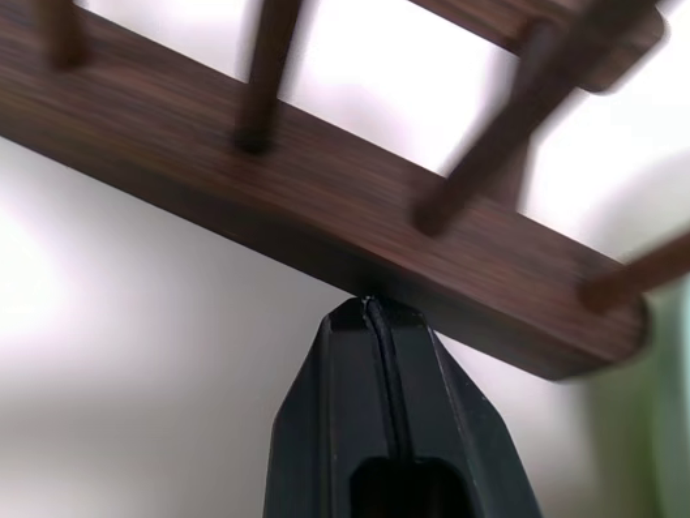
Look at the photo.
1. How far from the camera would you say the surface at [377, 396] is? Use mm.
I'd say 68 millimetres.
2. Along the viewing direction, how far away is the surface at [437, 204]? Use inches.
About 3.5 inches from the camera.
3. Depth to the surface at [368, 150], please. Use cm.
About 9.9 centimetres from the camera.
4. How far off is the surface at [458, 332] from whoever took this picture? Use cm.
Somewhere near 10.8 centimetres.
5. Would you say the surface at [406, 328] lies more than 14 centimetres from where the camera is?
No
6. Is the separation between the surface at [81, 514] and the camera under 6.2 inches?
Yes
